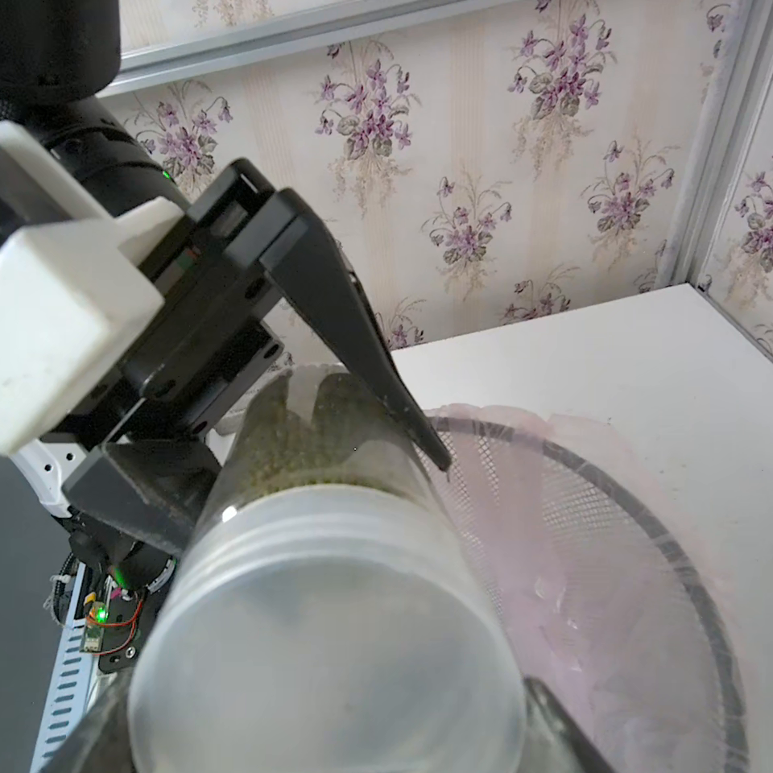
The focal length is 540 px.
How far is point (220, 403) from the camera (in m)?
0.193
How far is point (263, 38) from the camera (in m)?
0.544
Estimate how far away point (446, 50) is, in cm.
59.0
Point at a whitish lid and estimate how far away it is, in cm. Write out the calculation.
Position in the image: (329, 674)
Edges: (133, 679), (521, 689)
Size in the image = sqrt((521 - 133)**2 + (689 - 679)**2) = 388 px
Physical size ~ 6.0 cm
Distance = focal length * physical size / size in the image = 540 * 6.0 / 388 = 8.4 cm
